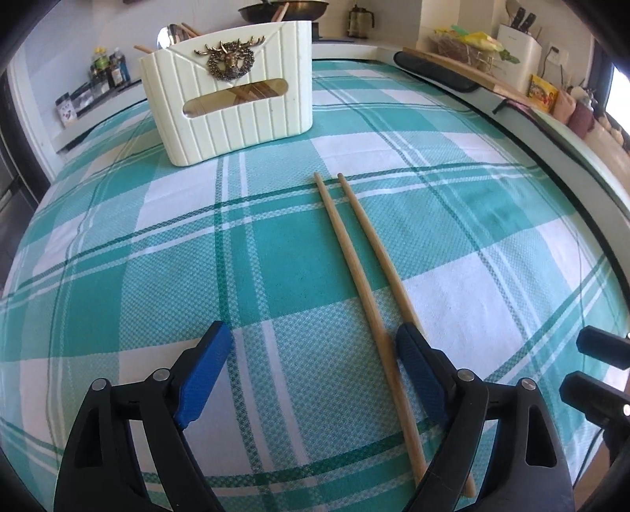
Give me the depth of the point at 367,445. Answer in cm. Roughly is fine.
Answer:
9
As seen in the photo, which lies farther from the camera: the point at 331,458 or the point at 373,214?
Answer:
point at 373,214
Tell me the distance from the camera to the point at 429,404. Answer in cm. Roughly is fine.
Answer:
7
